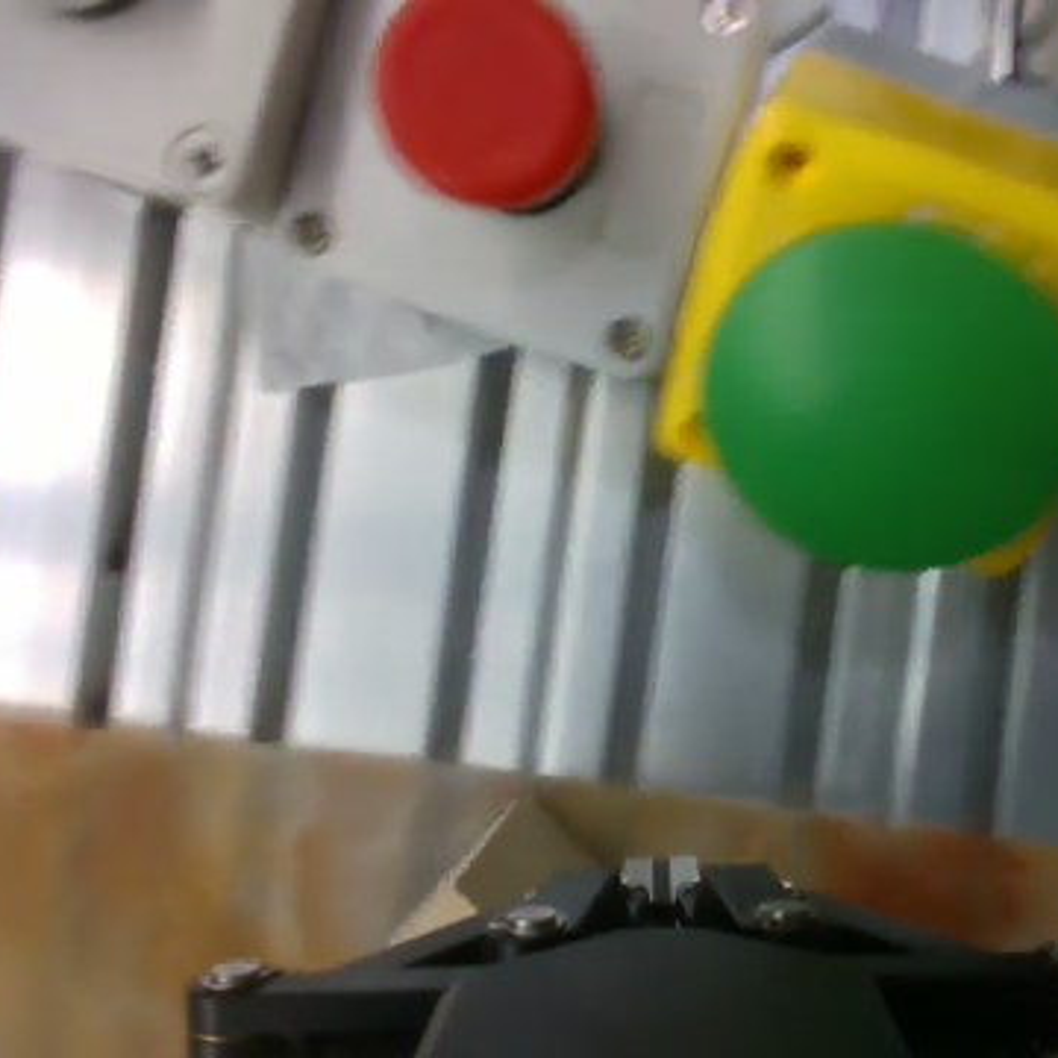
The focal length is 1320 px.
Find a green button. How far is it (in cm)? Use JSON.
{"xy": [897, 398], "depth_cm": 19.9}
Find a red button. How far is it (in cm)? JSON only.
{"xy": [480, 69], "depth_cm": 19.6}
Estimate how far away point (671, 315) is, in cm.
22.9
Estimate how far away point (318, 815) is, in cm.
29.7
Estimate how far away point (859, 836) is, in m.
0.293
